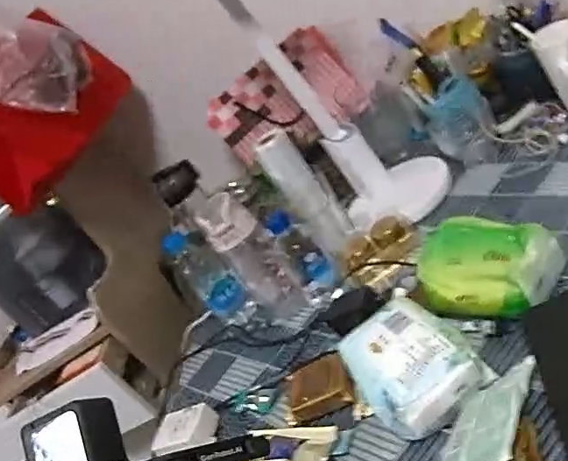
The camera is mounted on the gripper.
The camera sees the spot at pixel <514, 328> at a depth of 62.3 centimeters.
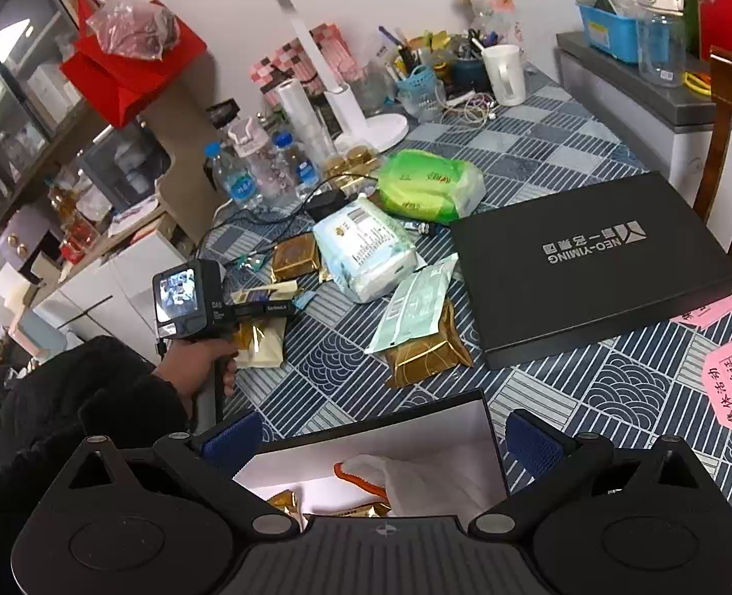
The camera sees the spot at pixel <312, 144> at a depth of 67.8 centimeters.
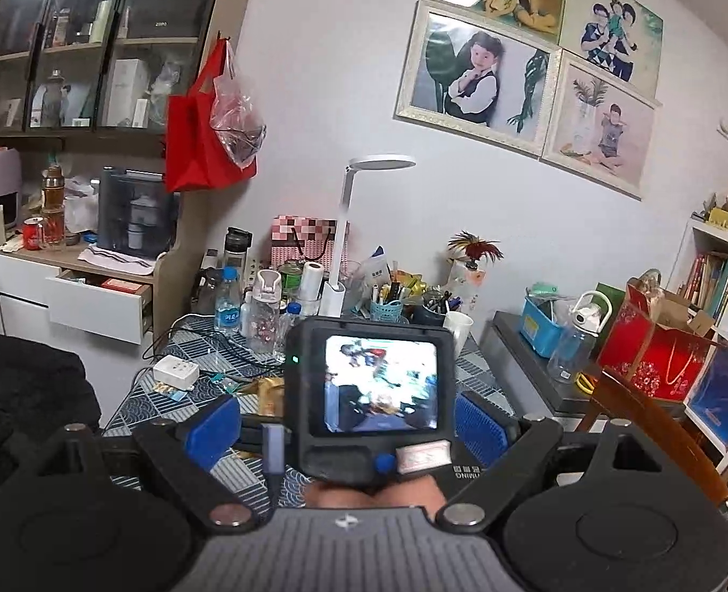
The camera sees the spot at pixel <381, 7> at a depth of 101.0 centimeters.
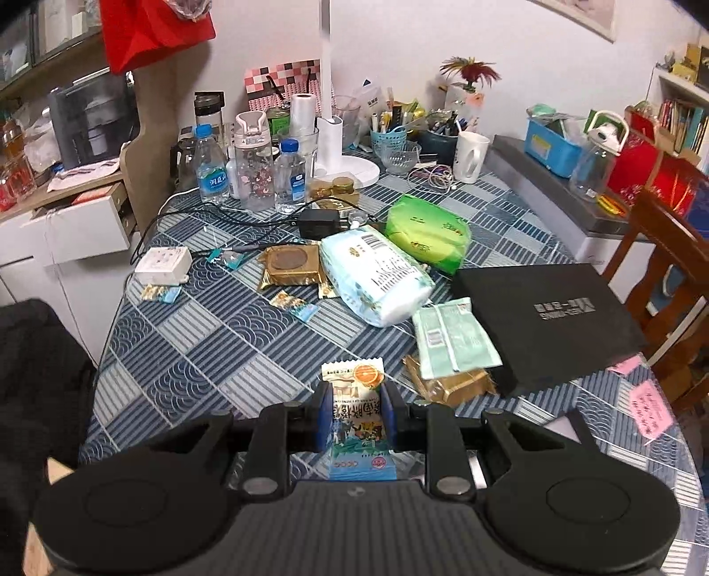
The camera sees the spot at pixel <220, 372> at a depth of 36.8 centimeters.
